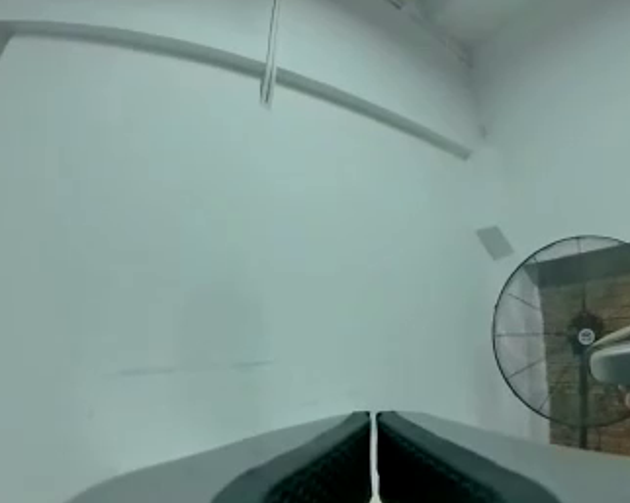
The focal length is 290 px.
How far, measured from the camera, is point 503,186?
1.540 meters

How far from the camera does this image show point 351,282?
1.121 m

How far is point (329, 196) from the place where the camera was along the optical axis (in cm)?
116.5

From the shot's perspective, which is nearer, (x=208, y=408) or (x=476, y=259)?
(x=208, y=408)

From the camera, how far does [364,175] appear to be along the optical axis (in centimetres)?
127.1

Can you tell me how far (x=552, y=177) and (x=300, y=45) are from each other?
148.3cm

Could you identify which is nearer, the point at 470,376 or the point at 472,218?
the point at 470,376

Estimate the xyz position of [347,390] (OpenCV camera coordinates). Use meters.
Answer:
(0.107, 0.509, 1.010)

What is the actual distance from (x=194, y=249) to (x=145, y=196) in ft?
0.738

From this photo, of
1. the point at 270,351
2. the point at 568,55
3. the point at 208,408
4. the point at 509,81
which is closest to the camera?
the point at 208,408

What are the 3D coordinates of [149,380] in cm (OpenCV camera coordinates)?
(-48.3, 35.8, 77.3)

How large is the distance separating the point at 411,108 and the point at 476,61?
107.3 centimetres

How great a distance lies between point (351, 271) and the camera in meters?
1.132

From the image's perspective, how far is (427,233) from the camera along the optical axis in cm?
136.0

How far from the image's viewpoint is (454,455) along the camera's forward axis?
6.5cm

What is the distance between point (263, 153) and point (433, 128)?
977 millimetres

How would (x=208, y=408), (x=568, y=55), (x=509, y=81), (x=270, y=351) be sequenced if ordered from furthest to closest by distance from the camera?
(x=509, y=81), (x=568, y=55), (x=270, y=351), (x=208, y=408)

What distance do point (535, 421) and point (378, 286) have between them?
125.3 centimetres

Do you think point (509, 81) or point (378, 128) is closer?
point (378, 128)

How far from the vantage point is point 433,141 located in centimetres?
154.0

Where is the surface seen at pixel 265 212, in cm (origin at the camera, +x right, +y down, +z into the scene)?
(-17.4, -13.6, 103.8)

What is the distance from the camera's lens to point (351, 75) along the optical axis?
4.244 ft

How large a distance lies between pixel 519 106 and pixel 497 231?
2.936 ft
